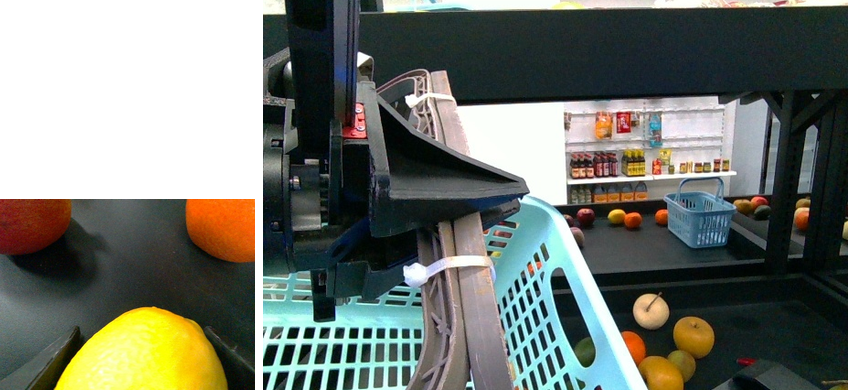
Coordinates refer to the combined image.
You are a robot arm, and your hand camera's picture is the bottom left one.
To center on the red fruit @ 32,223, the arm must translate left.
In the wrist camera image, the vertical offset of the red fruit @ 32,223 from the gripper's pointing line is 62 mm up.
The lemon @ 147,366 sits 45 mm from the gripper's fingertips.
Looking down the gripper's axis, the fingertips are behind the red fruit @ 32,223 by 18 mm.
